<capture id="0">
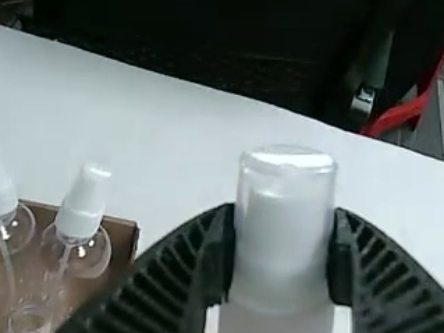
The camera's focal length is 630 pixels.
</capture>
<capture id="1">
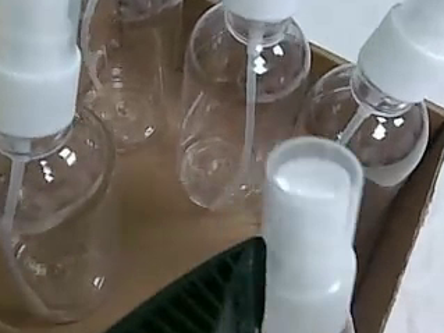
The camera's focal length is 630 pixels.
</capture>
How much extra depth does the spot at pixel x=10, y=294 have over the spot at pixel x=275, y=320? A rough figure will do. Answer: 10 centimeters
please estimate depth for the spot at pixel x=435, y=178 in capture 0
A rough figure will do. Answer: 61 centimeters
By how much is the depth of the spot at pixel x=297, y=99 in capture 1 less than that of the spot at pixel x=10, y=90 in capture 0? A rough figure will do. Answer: 36 centimeters
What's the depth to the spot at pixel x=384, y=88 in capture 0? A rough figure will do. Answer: 76 centimeters
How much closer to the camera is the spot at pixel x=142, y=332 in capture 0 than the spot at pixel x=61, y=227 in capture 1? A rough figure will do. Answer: 8 centimeters
